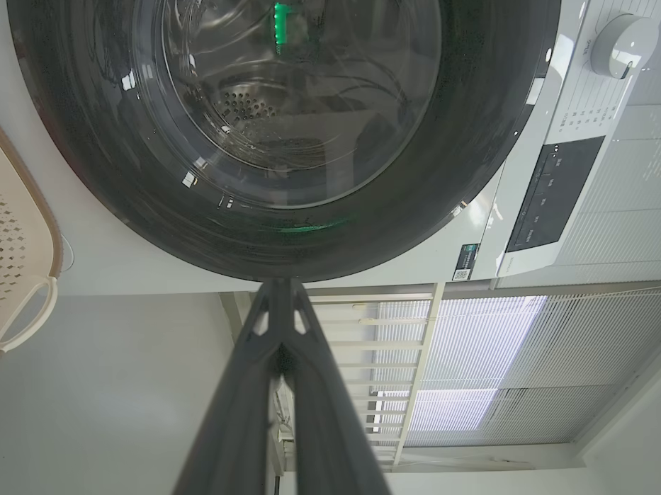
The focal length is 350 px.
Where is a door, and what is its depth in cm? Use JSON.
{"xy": [465, 127], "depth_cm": 33.7}
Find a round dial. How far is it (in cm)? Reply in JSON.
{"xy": [621, 46], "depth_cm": 31.0}
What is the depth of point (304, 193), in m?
0.419
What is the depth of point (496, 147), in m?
0.335
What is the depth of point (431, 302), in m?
1.784
